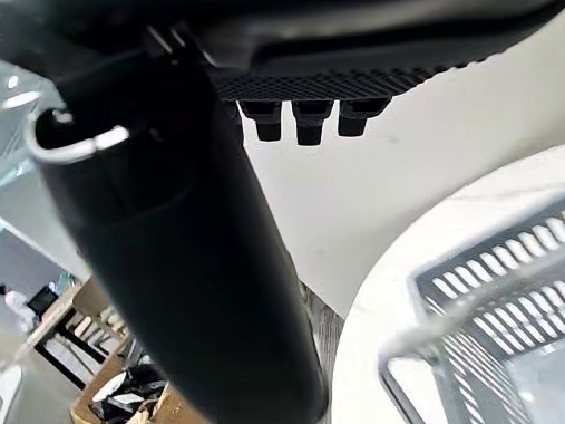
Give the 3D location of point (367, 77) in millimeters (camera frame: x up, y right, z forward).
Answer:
(30, 19, 74)

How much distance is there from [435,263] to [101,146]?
0.378m

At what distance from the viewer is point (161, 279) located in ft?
0.215

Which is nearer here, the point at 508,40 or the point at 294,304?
the point at 508,40

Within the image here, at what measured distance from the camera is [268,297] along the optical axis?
0.252ft

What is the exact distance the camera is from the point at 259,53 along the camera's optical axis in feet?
0.199

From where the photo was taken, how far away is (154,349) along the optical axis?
0.234 feet

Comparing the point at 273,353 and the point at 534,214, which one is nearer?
the point at 273,353

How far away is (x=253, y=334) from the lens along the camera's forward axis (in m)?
0.076

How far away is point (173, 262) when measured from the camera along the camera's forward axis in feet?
0.214

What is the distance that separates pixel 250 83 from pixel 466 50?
4.4 cm

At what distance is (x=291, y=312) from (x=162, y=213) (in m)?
0.040

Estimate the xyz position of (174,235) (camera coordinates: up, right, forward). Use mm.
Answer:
(-4, -20, 63)

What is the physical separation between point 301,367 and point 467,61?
0.263 feet

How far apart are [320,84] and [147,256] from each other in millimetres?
53

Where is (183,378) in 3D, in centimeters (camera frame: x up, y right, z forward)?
(-3.7, -2.2, 7.6)

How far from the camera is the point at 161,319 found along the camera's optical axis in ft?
0.226

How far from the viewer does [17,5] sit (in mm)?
51

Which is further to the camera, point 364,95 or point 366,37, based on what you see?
point 364,95

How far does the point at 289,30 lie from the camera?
0.183 ft

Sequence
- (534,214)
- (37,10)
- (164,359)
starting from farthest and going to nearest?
(534,214), (164,359), (37,10)

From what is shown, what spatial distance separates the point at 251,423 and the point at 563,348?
45.8cm

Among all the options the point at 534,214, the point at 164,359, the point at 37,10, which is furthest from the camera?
the point at 534,214
